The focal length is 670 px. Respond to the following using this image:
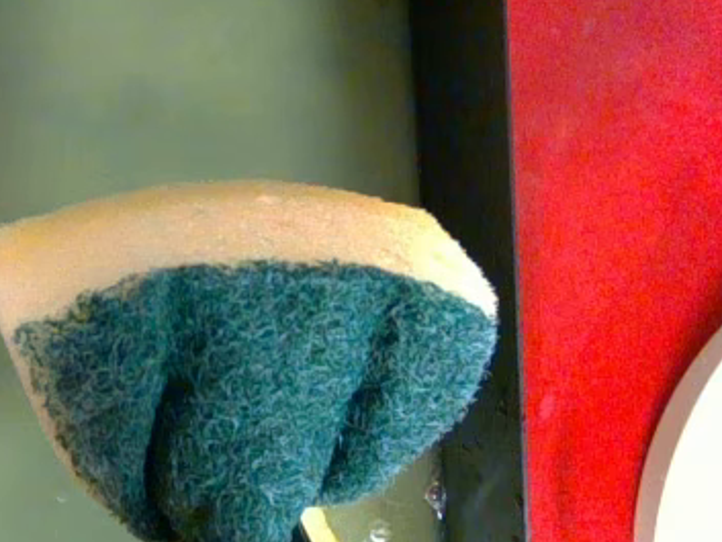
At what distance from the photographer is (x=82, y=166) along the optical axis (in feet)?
0.541

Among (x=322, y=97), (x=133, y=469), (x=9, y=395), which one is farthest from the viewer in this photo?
(x=322, y=97)

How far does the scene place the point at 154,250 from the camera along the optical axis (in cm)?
7.0

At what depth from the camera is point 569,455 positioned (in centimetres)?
20.4

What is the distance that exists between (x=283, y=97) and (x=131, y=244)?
0.118 meters

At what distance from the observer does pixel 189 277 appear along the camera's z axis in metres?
0.069

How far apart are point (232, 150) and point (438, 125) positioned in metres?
0.054

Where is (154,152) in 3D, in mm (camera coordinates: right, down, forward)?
(-54, -31, 170)

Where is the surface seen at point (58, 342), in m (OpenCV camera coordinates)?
(-0.032, 0.007, 0.065)

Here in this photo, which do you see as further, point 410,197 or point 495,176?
point 410,197

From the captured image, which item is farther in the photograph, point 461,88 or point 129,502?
point 461,88

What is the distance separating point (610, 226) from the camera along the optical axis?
206mm

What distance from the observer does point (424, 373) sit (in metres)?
0.082

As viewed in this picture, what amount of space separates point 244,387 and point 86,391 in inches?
0.68

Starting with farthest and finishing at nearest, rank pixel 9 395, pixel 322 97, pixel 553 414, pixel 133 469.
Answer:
pixel 553 414, pixel 322 97, pixel 9 395, pixel 133 469

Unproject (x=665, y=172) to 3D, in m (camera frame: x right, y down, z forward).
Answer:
(0.087, -0.028, 0.211)

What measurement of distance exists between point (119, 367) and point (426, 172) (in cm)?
13.0

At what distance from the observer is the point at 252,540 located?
72 mm

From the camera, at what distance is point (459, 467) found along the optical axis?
0.600 feet

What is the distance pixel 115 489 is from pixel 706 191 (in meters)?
0.198

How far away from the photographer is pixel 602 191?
20.5 centimetres

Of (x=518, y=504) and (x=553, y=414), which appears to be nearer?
(x=518, y=504)

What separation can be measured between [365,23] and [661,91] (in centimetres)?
9.0
